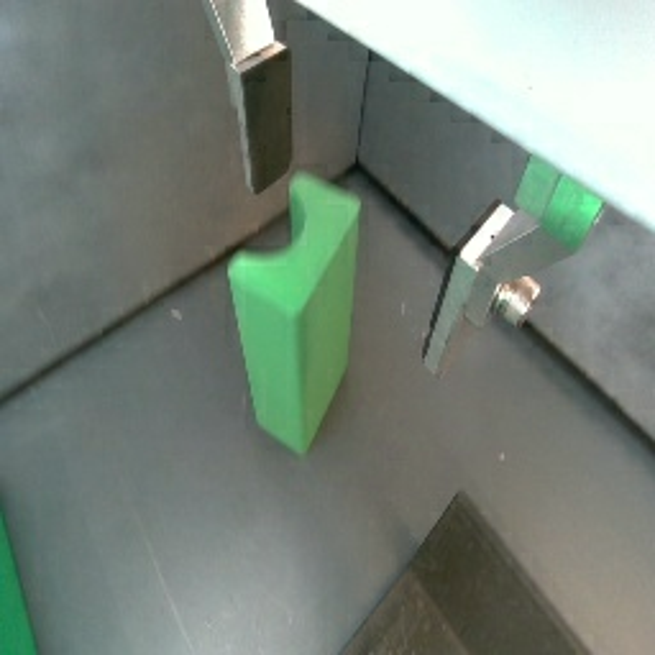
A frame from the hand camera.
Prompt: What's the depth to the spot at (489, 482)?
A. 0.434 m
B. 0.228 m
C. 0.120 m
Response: B

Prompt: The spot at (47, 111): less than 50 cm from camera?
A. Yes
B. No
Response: A

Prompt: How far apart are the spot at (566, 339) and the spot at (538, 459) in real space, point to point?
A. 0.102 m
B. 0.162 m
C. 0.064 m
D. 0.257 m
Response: C

